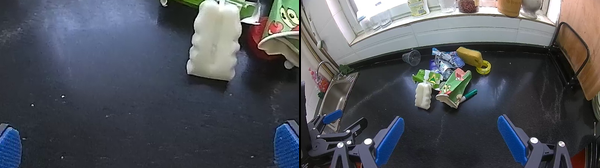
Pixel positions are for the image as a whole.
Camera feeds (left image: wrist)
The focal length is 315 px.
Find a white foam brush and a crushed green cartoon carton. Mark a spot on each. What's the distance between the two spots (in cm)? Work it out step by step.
White foam brush: pixel (215, 41), depth ≈ 31.8 cm
Crushed green cartoon carton: pixel (292, 23), depth ≈ 30.3 cm
Gap in the image plane ≈ 8.3 cm
Depth gap = 31.8 - 30.3 = 1.5 cm
Total distance = √(gap in the image plane² + depth gap²) = √(8.3² + 1.5²) = 8.4 cm
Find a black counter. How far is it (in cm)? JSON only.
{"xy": [92, 94], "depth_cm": 32.9}
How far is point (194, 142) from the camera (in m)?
0.300
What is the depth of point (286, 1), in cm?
33.1
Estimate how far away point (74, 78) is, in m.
0.338
